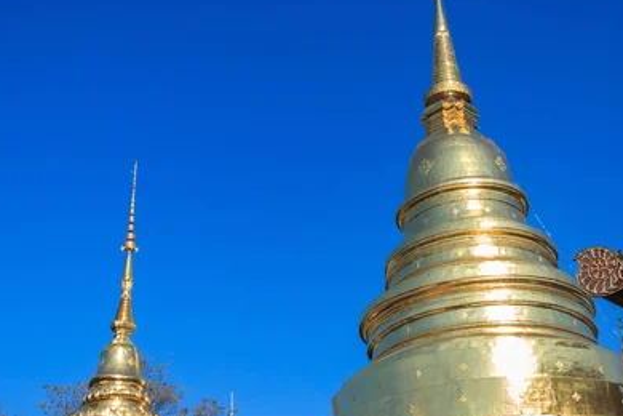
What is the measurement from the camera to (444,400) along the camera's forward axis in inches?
350

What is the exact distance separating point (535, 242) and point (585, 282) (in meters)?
5.80

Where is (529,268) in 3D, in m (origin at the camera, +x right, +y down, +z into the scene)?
(2.52, 0.69, 10.34)

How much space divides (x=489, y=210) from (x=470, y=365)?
2.85m

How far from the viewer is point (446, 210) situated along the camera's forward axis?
11.5m

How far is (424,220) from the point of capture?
1168cm

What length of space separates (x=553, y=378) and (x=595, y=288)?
367 cm

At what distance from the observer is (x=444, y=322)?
999 cm

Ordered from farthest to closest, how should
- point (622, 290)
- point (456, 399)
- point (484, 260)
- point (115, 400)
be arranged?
point (115, 400), point (484, 260), point (456, 399), point (622, 290)

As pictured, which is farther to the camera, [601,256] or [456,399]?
[456,399]

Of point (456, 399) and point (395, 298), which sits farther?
point (395, 298)

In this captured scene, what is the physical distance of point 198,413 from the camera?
23.3 m

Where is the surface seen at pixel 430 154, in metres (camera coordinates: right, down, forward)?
(1.64, -0.74, 12.33)

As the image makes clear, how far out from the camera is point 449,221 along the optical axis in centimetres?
1119

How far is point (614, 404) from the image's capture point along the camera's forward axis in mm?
8736

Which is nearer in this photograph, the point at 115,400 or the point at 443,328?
the point at 443,328

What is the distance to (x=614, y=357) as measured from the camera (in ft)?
31.5

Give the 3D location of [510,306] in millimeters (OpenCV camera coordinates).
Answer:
(2206, 1091, 9915)

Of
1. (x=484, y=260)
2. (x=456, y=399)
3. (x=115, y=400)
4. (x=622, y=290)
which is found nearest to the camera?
(x=622, y=290)

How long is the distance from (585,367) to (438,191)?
3.35m

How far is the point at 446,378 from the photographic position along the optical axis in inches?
359

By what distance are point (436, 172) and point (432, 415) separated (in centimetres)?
408

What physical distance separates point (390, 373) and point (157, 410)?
48.1ft
